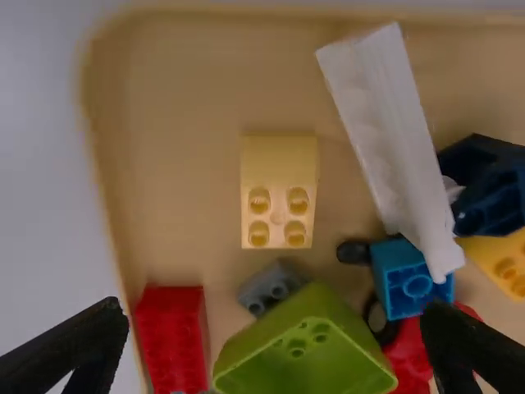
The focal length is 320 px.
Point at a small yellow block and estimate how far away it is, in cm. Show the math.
Position in the image: (280, 164)
Edge pixels: (279, 135), (279, 248)
Size in the image = 248 − 135 = 113 px
Physical size ≈ 5.0 cm
Depth = focal length × physical size ÷ size in the image = 320 × 5.0 ÷ 113 = 14.2 cm
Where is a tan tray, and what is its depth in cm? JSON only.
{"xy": [179, 80], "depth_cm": 13.3}
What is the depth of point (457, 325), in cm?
7.6
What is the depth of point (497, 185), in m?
0.128
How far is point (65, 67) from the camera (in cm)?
12.9
